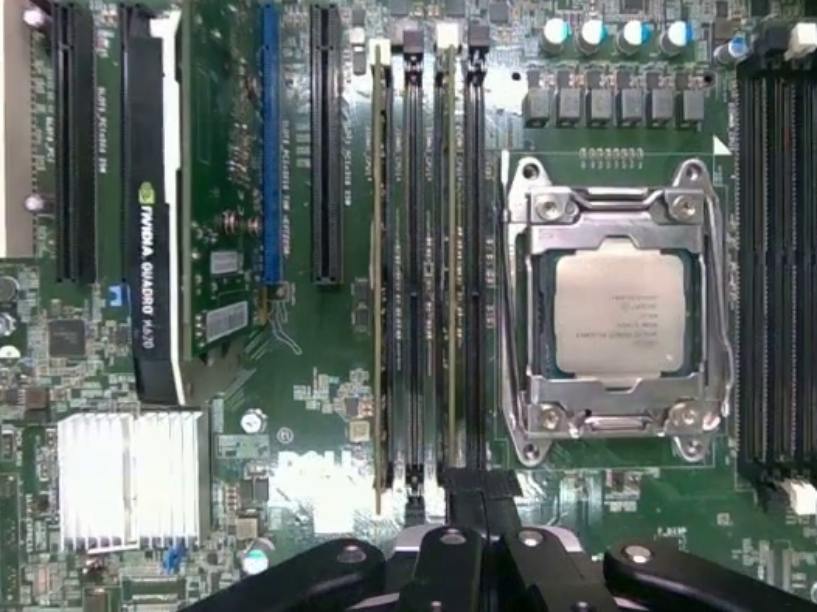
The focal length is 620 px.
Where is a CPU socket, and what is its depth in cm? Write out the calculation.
Location: (614, 312)
Opposite edges: (612, 187), (619, 437)
Size in the image = √((619 - 612)² + (437 - 187)²) = 250 px
Real size ≈ 8.3 cm
Distance from the camera = focal length × real size / size in the image = 620 × 8.3 / 250 = 20.6 cm
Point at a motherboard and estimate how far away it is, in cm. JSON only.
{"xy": [358, 188], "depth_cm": 20.5}
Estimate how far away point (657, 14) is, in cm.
20.9
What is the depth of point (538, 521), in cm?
20.8
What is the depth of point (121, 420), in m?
0.19
